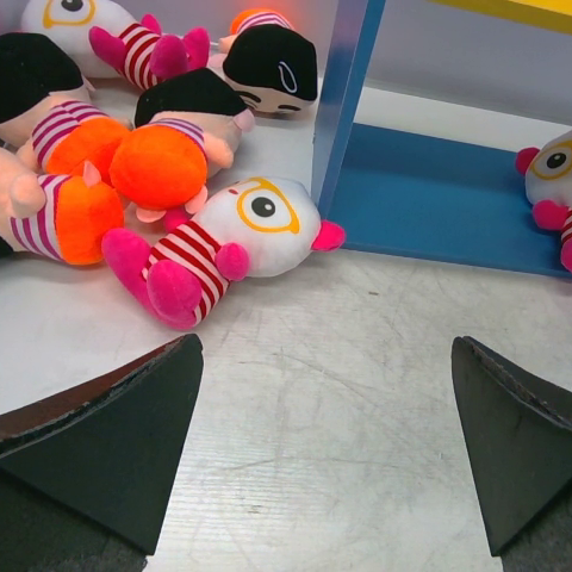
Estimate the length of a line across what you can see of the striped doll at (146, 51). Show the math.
Actual span ≈ 12.1 cm
Endpoints: (104, 61), (208, 38)
Span in pixels = √((208 - 104)² + (61 - 38)²) = 107 px
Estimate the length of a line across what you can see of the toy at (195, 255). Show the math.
Actual span ≈ 17.8 cm
Endpoints: (129, 291), (308, 194)
Span in pixels = √((308 - 129)² + (291 - 194)²) = 204 px
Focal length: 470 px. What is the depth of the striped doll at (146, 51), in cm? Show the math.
Distance from the camera = focal length × actual span / span in pixels = 470 × 12.1 / 107 = 53.1 cm
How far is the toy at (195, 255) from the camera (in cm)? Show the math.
Distance from the camera = focal length × actual span / span in pixels = 470 × 17.8 / 204 = 41.0 cm
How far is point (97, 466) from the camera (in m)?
0.086
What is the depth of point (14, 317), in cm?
39.4
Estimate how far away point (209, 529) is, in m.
0.343
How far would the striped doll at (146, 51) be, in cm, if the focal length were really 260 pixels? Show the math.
Distance from the camera = focal length × actual span / span in pixels = 260 × 12.1 / 107 = 29.4 cm
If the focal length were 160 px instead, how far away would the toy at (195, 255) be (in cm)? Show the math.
Distance from the camera = focal length × actual span / span in pixels = 160 × 17.8 / 204 = 14.0 cm
